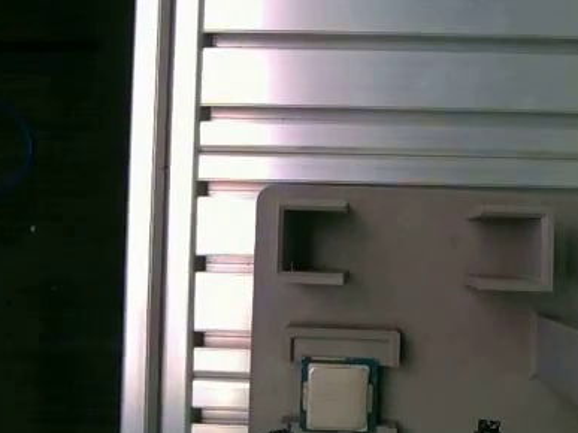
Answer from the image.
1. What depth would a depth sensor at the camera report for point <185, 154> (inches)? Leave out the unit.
12.7
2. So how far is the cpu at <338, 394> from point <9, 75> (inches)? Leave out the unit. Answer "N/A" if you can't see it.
47.8
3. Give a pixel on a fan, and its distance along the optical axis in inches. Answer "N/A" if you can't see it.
N/A
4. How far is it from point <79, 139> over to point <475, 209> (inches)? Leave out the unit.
43.7
